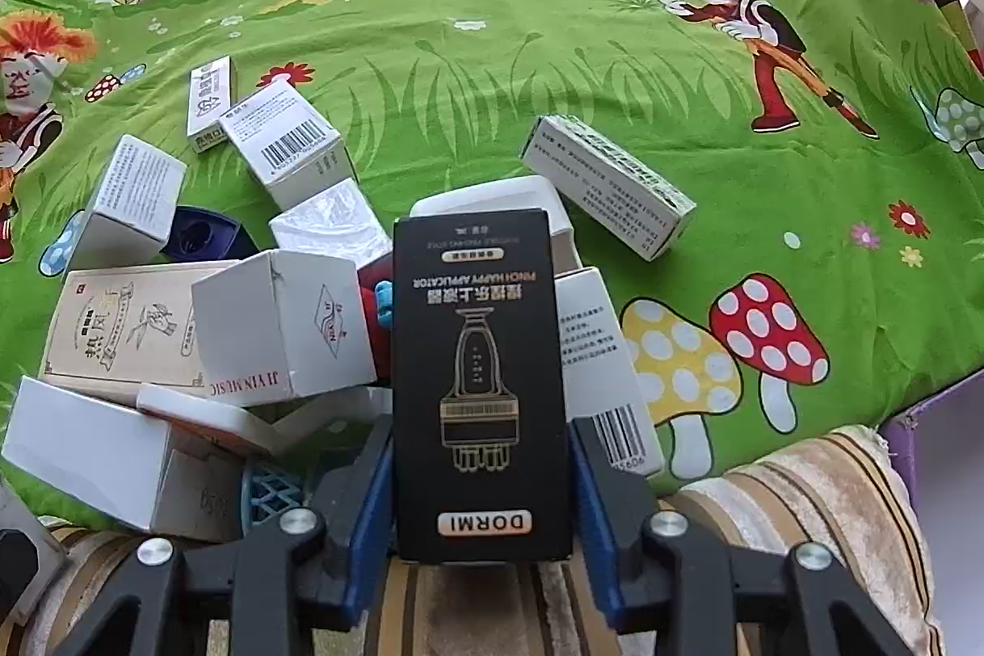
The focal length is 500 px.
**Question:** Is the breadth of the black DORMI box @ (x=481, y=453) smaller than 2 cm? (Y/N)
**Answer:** N

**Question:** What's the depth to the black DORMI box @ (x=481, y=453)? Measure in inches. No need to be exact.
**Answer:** The black DORMI box @ (x=481, y=453) is at a depth of 4 in.

